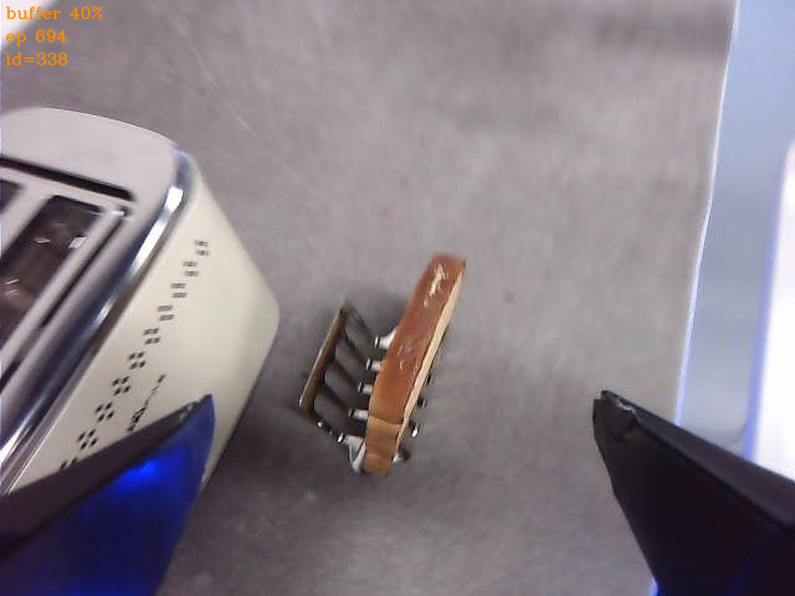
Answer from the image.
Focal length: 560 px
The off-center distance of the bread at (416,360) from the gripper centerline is 0.5 centimeters right.
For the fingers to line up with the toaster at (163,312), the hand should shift 12.3 centimeters left.
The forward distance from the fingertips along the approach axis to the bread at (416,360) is 12.7 centimeters.
